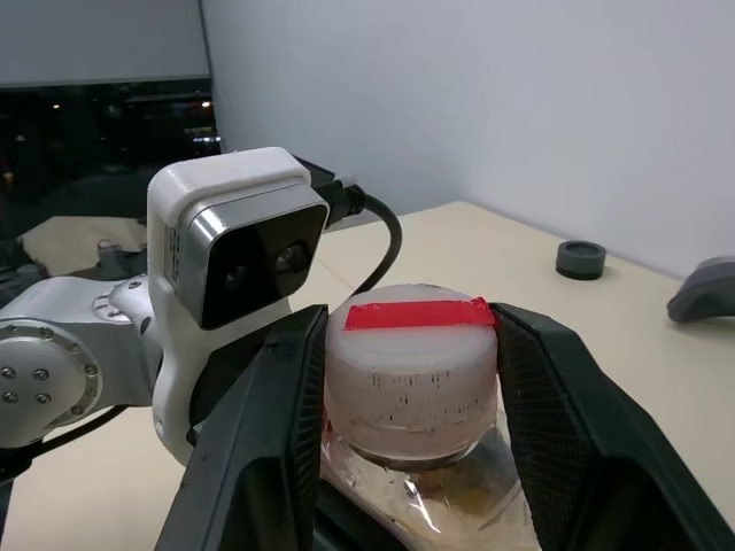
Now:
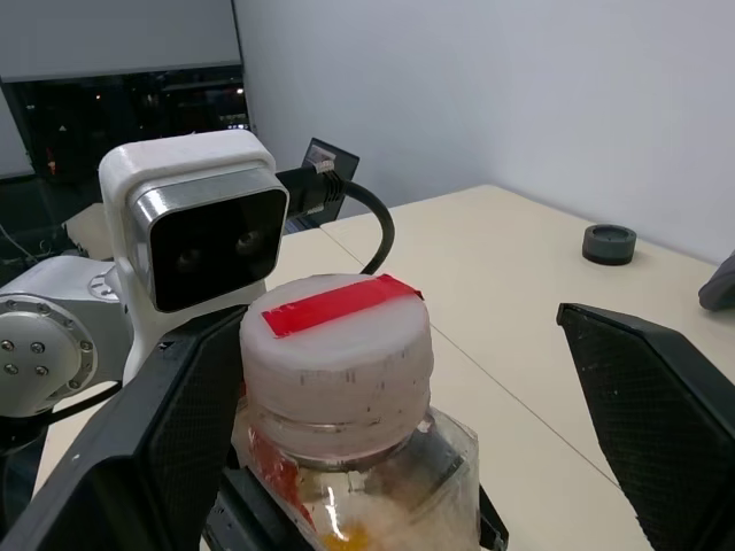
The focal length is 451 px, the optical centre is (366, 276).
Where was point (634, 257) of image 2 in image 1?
[604, 272]
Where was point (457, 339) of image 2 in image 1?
hidden
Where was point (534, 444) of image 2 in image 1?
hidden
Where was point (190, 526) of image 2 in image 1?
on the gripper
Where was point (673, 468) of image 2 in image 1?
on the gripper
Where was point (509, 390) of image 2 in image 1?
hidden
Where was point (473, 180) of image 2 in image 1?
[446, 196]
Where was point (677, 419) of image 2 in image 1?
on the gripper
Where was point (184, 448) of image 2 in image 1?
on the gripper
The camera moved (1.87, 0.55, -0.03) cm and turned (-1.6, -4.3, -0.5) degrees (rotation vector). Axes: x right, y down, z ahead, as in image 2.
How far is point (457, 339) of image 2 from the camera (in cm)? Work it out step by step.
Same point in image 1: hidden, so can't triangulate
Depth ≈ 46.1 cm
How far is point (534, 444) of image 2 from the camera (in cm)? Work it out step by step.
Same point in image 1: hidden, so can't triangulate
Depth ≈ 33.9 cm
